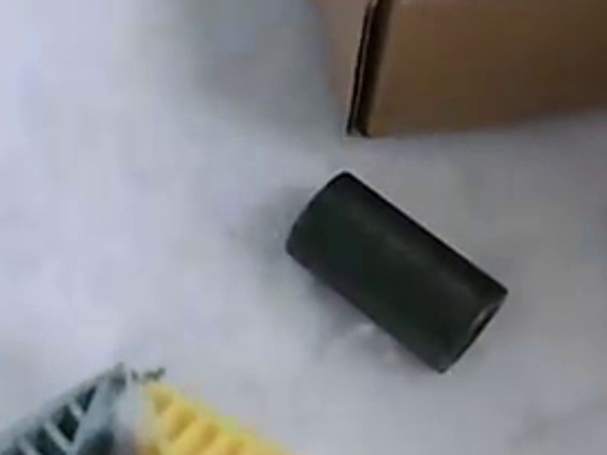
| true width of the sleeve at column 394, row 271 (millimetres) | 18 |
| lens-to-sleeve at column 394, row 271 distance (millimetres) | 172 |
